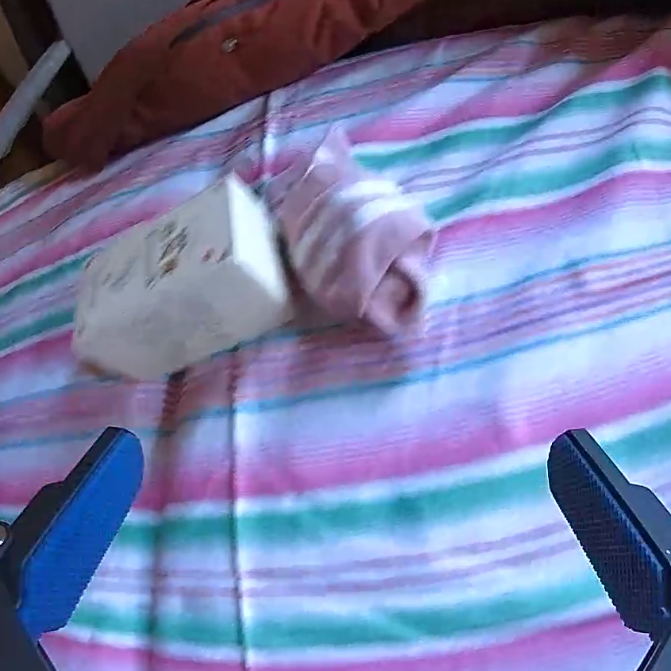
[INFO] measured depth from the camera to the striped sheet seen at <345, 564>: 16.0cm
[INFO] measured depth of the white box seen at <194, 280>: 18.4cm
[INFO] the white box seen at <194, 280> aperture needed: 6.9cm
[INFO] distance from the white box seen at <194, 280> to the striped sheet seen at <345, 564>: 12.2cm
